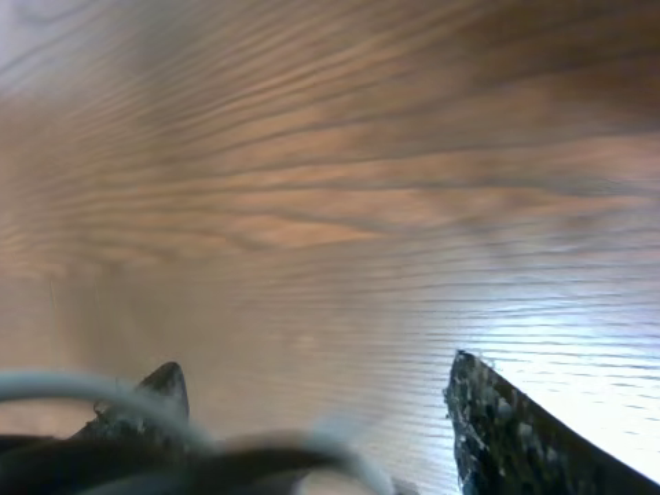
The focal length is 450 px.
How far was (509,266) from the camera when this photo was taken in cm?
18.3

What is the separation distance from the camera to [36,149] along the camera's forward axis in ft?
1.389

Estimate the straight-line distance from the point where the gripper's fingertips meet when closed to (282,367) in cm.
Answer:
17.7

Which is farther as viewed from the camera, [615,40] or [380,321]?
[380,321]

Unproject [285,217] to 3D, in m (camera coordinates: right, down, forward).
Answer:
(-0.025, -0.016, 0.248)

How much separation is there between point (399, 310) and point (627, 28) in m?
0.137

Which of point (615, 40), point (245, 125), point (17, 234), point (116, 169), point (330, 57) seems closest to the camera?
point (615, 40)

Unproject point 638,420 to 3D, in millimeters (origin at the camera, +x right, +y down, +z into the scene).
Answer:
(111, 62, 164)

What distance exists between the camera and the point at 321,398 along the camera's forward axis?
25.2 cm

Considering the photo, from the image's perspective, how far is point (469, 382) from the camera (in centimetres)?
9.3

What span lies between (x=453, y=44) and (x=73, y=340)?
1.427 ft

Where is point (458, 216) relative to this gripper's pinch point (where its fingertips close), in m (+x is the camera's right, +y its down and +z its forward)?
(0.059, -0.048, 0.097)

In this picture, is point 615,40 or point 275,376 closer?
point 615,40

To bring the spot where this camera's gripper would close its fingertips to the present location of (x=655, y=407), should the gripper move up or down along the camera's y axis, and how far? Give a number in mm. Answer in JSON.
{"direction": "down", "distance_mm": 22}

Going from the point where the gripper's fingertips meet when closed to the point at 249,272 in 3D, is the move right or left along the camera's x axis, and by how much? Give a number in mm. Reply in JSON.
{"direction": "left", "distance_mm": 45}

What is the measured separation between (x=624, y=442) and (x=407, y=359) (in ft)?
0.288

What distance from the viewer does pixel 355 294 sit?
0.749 ft

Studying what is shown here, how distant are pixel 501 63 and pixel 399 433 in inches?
6.88

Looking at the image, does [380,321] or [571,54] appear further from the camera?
[380,321]

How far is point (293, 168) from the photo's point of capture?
23.9 cm

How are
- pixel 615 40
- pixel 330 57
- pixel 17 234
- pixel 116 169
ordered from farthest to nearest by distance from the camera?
pixel 17 234
pixel 116 169
pixel 330 57
pixel 615 40

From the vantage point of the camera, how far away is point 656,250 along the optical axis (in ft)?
0.506

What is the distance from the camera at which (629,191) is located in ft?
0.512

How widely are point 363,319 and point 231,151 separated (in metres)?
0.126

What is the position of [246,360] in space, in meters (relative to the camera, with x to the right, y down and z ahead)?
(-0.054, 0.073, 0.285)

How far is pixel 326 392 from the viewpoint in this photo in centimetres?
25.0

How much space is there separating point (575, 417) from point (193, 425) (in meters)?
0.263
